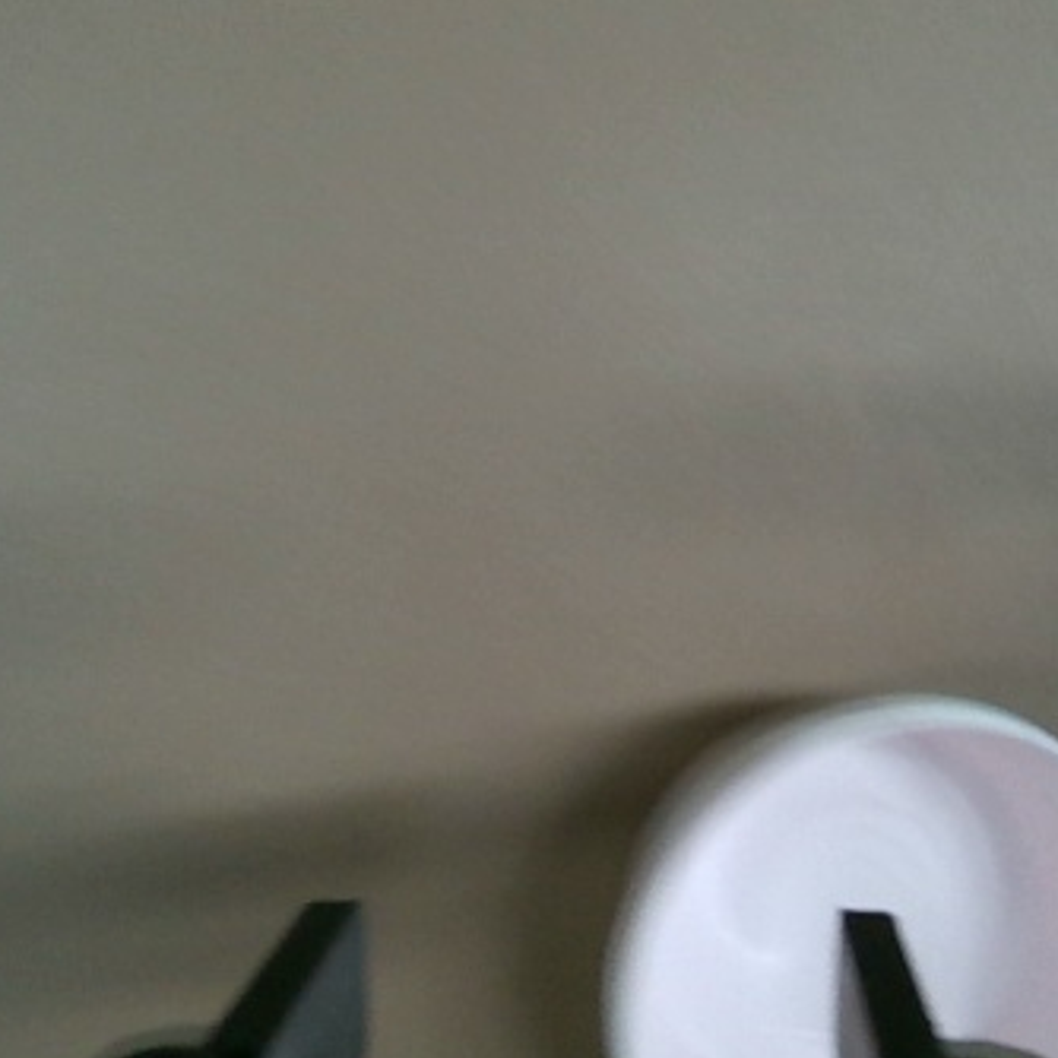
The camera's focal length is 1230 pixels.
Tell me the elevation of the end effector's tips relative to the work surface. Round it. 11 centimeters
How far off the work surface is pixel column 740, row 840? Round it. 2 centimeters
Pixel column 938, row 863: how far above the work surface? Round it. 2 centimeters
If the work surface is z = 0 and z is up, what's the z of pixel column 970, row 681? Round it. 0 centimeters
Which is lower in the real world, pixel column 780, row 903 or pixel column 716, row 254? pixel column 716, row 254
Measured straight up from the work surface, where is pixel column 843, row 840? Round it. 2 centimeters
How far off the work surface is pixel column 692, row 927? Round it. 3 centimeters
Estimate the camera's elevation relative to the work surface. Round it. 26 centimeters
